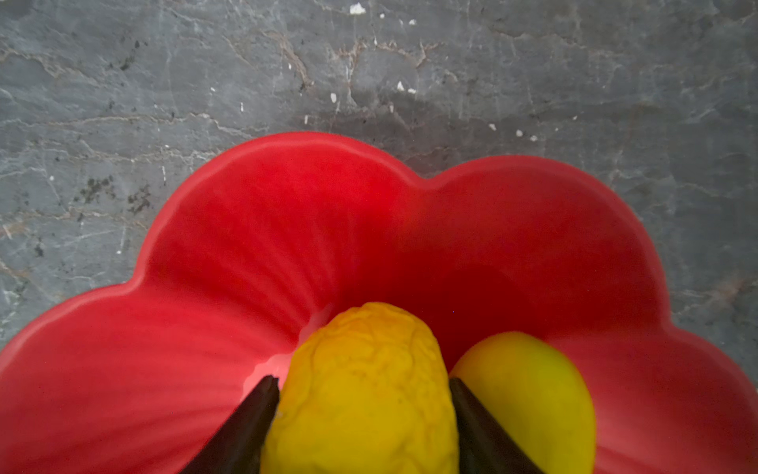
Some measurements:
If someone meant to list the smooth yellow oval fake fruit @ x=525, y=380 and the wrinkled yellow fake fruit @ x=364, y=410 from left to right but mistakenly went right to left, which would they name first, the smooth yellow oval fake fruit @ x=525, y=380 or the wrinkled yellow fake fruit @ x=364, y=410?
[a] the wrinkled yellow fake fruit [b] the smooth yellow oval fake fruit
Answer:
b
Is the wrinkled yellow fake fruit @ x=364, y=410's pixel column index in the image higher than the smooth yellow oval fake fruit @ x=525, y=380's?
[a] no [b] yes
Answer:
a
